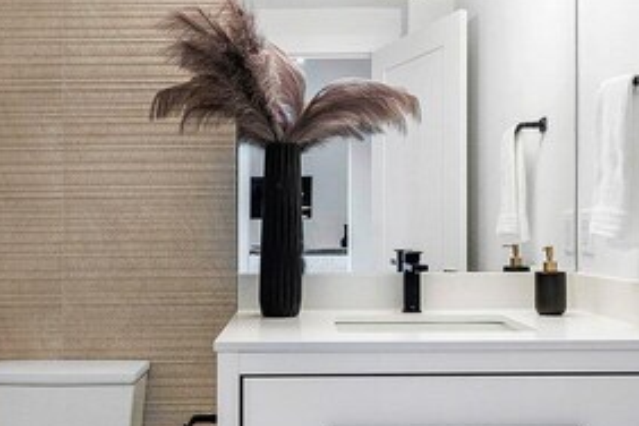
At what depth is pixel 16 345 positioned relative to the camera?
236cm

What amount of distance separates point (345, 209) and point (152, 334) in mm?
633

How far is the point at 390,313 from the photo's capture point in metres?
2.34

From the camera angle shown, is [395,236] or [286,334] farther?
[395,236]

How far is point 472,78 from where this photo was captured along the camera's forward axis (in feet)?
7.67

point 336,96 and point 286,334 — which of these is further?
point 336,96

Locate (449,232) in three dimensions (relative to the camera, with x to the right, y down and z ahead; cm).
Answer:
(35, 5, 236)

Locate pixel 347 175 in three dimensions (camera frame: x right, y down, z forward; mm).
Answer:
(73, -99, 2307)

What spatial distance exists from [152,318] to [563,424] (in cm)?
115

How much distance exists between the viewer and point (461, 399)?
1.70 meters

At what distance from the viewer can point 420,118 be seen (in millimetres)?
2321

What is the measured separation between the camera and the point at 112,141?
2.38m

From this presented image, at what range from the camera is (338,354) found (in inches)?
66.7

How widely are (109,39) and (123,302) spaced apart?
0.73 m

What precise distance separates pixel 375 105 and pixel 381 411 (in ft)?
2.80

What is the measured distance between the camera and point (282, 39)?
92.7 inches

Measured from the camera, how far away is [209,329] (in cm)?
239

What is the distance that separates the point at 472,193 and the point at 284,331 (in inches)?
29.2

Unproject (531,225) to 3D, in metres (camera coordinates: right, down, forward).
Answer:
(0.56, 0.03, 2.35)

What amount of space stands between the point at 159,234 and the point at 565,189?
1.09m
